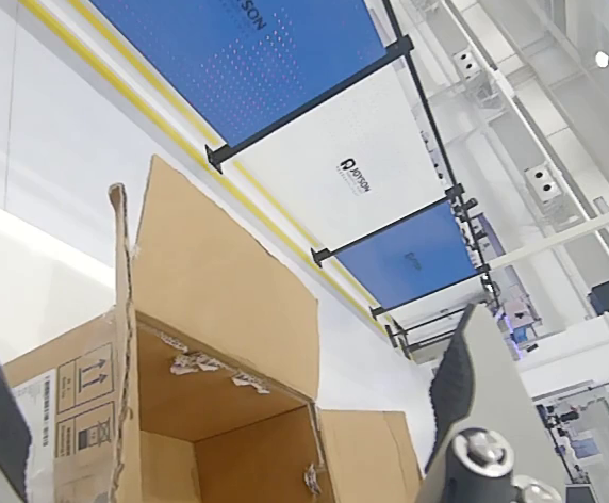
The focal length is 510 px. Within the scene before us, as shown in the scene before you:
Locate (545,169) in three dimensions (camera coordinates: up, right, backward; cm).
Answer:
(119.5, 354.0, -830.0)

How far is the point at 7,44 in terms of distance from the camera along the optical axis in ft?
5.277

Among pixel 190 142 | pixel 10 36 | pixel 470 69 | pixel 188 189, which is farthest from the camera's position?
pixel 470 69

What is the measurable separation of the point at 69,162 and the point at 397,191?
2.353 m

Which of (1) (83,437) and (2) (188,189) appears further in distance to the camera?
(2) (188,189)

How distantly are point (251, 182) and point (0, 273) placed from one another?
8.939 feet

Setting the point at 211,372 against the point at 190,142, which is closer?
the point at 211,372

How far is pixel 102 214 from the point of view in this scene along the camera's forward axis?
171.1 cm

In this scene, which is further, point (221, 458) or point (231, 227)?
point (221, 458)

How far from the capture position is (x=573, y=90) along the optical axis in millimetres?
8832

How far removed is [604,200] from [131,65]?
7.723 meters

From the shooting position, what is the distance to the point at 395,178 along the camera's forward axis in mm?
3420

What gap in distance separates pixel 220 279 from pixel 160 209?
90 millimetres

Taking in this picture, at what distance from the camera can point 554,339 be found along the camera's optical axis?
688.1cm

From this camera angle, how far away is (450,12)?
342.47 inches

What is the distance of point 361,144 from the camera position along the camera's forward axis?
3.070m

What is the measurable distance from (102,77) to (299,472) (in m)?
2.081

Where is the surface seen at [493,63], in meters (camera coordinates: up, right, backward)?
(2.945, 2.923, -8.731)

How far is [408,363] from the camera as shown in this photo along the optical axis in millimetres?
5898

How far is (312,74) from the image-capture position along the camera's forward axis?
256.1 centimetres

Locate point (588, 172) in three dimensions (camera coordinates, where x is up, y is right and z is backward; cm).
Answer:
(116.1, 416.8, -834.2)

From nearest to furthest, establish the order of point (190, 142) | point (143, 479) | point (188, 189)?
point (188, 189)
point (143, 479)
point (190, 142)

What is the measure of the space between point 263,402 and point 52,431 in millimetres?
258
